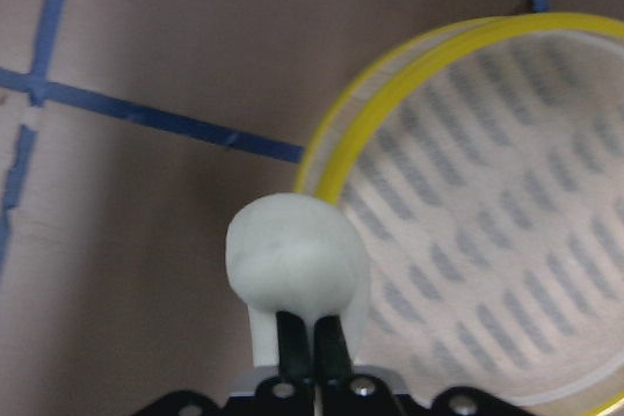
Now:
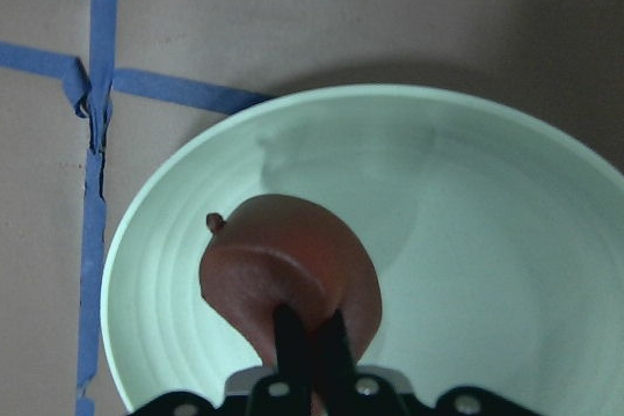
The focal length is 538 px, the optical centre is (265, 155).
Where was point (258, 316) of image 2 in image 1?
moved
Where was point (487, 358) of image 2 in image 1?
out of view
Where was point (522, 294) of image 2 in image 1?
out of view
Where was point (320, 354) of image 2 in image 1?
on the gripper
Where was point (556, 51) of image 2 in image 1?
out of view
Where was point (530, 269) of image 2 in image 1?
out of view
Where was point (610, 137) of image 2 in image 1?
out of view
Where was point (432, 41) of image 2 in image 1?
out of view
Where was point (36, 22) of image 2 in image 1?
out of view
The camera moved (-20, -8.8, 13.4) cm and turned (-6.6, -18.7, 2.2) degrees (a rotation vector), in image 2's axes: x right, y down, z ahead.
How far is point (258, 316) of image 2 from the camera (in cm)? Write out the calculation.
In image 1: it moved, so can't triangulate
Depth by eye ~ 15.2 cm
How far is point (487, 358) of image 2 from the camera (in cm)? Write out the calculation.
In image 1: out of view, so can't triangulate
Depth by eye ~ 19.9 cm
